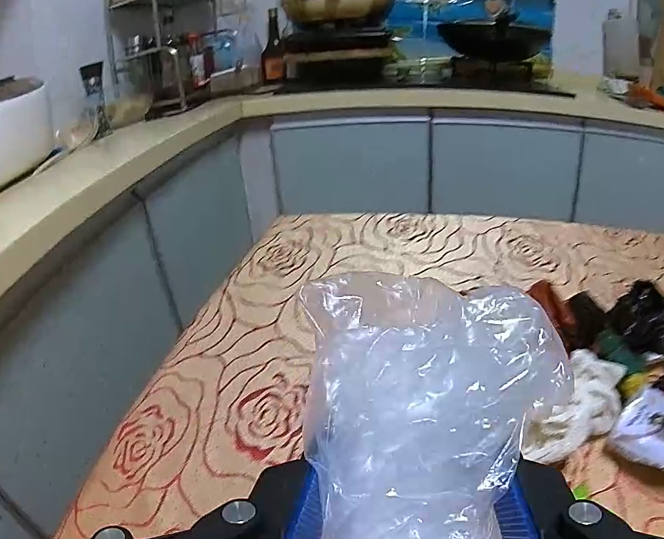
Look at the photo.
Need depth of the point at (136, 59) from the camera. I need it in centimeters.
104.0 cm
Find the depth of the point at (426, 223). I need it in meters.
0.510 m
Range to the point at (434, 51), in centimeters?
133.1 cm
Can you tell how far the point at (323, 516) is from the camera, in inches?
3.5 in
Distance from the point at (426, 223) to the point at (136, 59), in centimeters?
100.7 cm
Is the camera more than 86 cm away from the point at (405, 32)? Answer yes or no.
yes
